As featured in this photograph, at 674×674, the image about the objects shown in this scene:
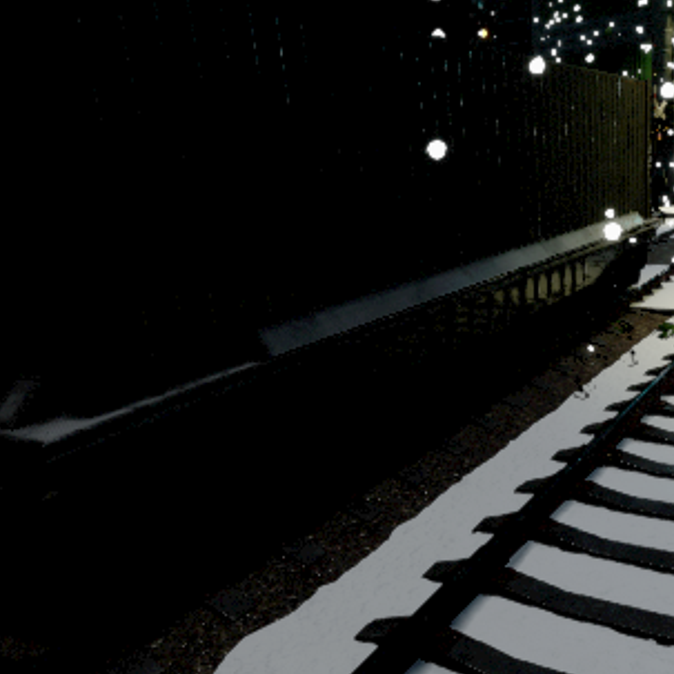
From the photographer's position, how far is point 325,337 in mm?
6250

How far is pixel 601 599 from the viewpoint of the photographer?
430 cm

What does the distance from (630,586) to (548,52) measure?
38.1 meters

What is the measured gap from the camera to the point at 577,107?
1071cm

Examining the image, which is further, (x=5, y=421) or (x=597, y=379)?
(x=597, y=379)

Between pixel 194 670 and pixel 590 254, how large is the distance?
356 inches

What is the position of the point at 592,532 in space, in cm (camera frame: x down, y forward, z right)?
(154, 520, 200)

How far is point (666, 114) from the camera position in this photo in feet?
108

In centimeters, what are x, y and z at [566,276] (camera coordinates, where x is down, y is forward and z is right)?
(-91, 1052, 351)

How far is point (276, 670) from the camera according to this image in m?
4.40

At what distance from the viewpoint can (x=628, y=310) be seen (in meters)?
12.6

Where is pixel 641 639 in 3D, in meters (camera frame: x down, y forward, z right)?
(1.85, 3.92, 1.84)

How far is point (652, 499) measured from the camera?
5.56m

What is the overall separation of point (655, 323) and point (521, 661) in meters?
9.50

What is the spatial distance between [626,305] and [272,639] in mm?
10337

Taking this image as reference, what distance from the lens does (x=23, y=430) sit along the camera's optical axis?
4764mm

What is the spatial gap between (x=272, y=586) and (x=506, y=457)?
291 cm

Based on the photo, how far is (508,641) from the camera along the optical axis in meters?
4.14

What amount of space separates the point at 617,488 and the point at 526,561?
1454mm
